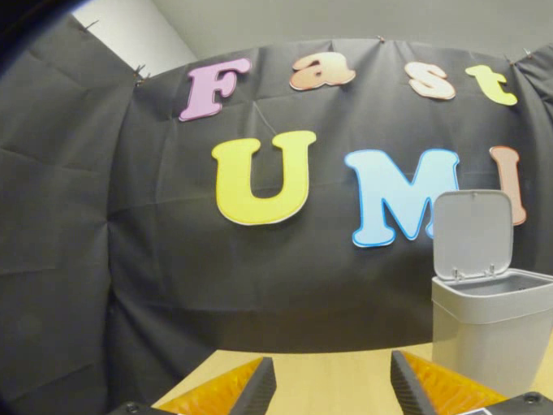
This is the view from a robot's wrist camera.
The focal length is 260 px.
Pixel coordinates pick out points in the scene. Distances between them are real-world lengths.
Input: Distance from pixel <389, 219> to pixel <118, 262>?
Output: Just about 41.9 inches.
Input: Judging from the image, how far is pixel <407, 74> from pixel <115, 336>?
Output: Estimated: 71.5 inches.
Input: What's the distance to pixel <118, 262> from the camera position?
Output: The depth is 36.7 inches.
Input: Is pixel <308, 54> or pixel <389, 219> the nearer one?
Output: That's pixel <389, 219>.
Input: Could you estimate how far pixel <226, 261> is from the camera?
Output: Estimated at 32.7 inches.
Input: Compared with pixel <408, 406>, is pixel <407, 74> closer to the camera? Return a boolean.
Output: False
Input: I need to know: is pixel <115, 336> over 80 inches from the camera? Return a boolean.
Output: False
